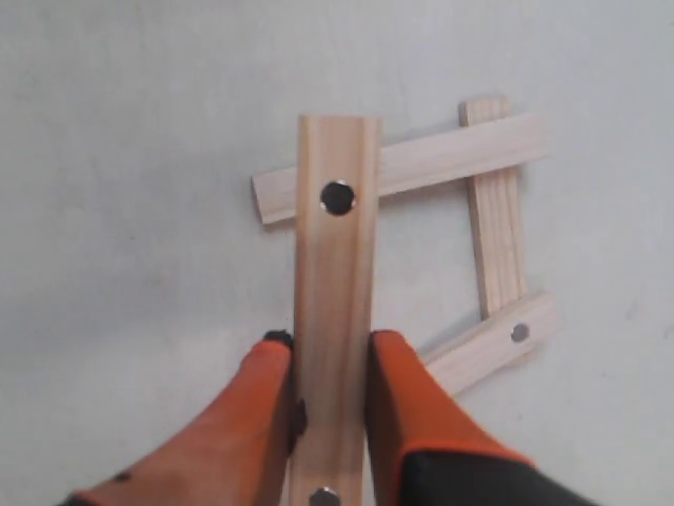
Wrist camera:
the base stick at x=498, y=221 depth beyond pixel x=400, y=478	139 mm.
nearer of pixel x=230, y=267 and the held stick at x=338, y=264	The held stick at x=338, y=264.
true distance the base stick at x=498, y=221 to the held stick at x=338, y=264	119 mm.
pixel x=334, y=482 range from camera	108 mm.
depth reading for pixel x=474, y=34	199 mm.
farther item, pixel x=205, y=355 vs pixel x=501, y=382	Pixel x=501, y=382.
